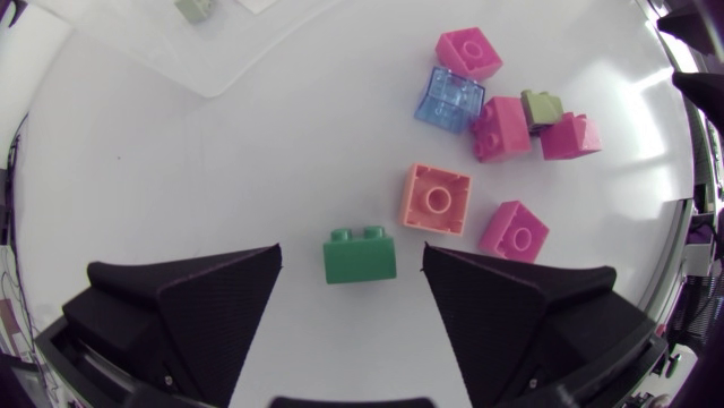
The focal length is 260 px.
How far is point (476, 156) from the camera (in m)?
0.143
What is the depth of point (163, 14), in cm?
16.9
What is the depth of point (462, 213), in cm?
11.8
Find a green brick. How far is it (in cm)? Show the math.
Position in the image: (361, 255)
Edges: (324, 257), (394, 251)
Size in pixels = sqrt((394 - 324)**2 + (257 - 251)**2) = 70 px
Physical size ~ 2.9 cm
Distance from the camera = focal length * physical size / size in pixels = 260 * 2.9 / 70 = 10.8 cm
